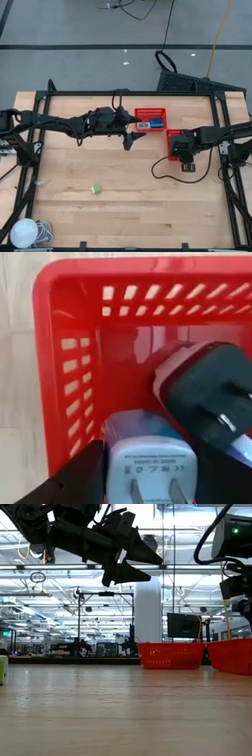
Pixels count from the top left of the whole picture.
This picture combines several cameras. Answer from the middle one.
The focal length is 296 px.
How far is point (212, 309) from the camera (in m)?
0.112
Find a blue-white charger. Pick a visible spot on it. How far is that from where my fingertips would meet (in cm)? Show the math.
Where the fingertips would meet: pixel (147, 452), depth ~ 10.9 cm
Blue-white charger: pixel (146, 470), depth ~ 8.9 cm
Ahead = object depth - fingertip depth = 8.9 - 10.9 = -2.0 cm
Right of the fingertips ~ -0.2 cm
Down from the fingertips ~ 0.2 cm
Distance = sqrt(ahead**2 + right**2 + down**2) = sqrt((-2.0)**2 + (-0.2)**2 + 0.2**2) = 2.0 cm
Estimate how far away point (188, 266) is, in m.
0.075
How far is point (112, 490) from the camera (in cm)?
9.0
